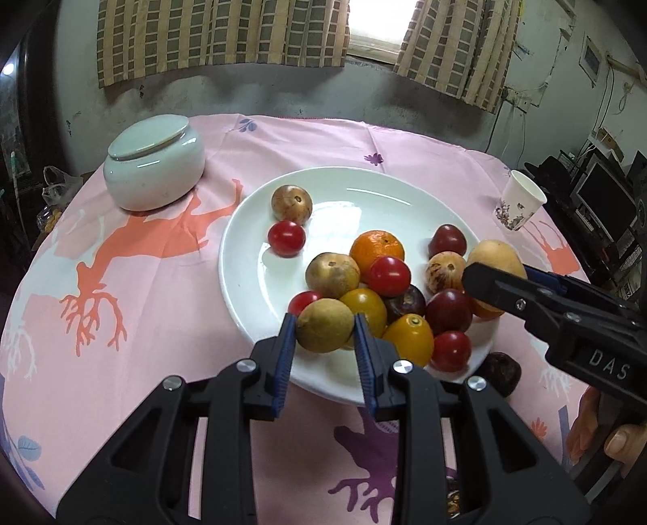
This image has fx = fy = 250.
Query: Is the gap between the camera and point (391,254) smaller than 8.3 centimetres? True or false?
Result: False.
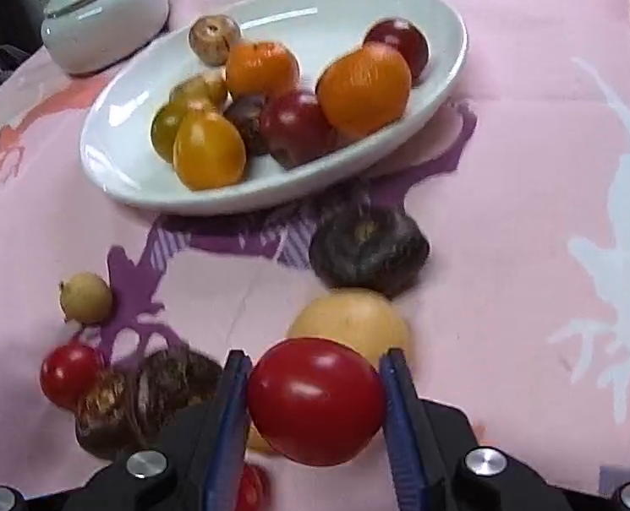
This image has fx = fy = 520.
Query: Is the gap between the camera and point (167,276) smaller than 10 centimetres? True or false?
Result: False.
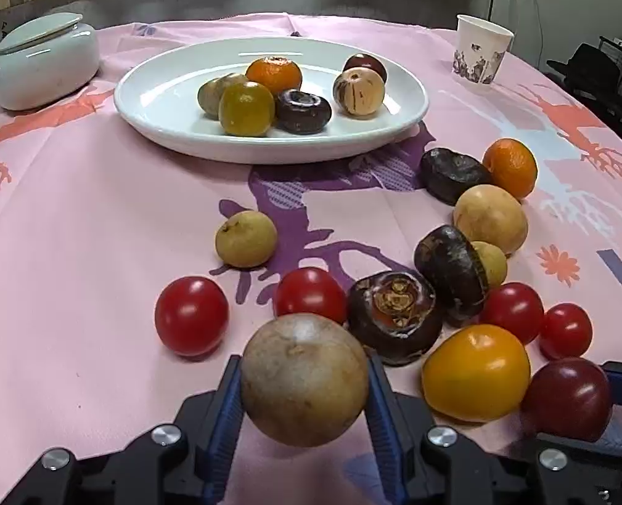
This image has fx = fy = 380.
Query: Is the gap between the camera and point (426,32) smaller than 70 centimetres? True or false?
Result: True.
